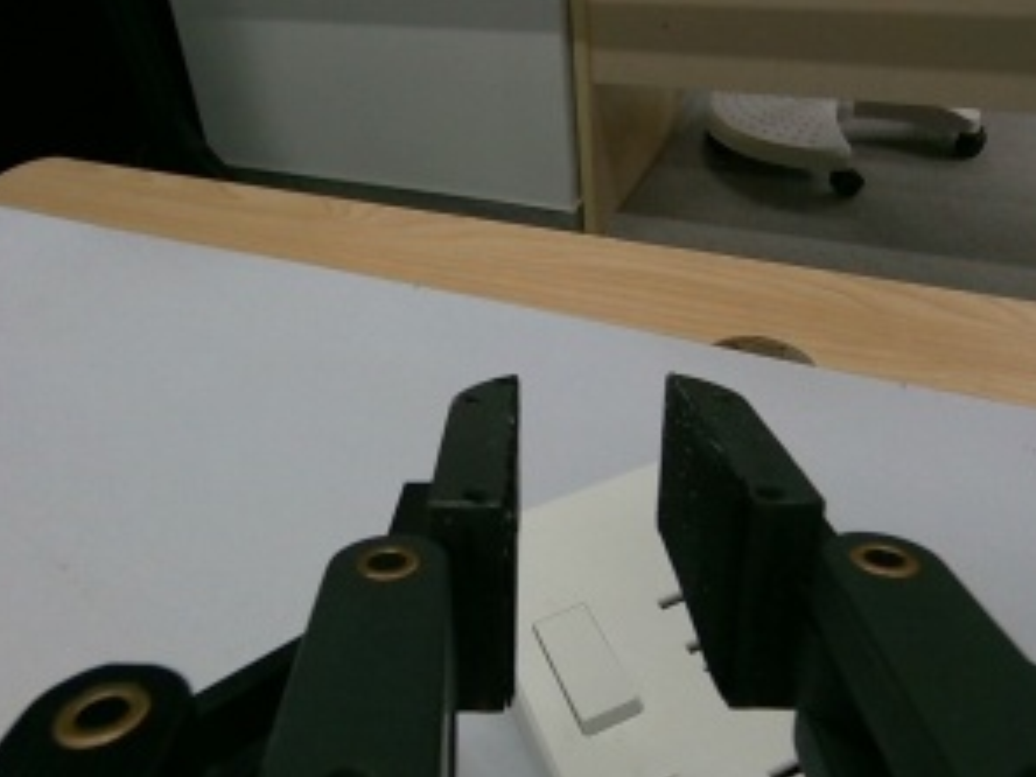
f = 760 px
I'm about to grab the strip. How wide is it?
1.4cm
How long is the strip, as best you can tell?
2.9cm
What's the range from the camera to the strip?
16.7cm
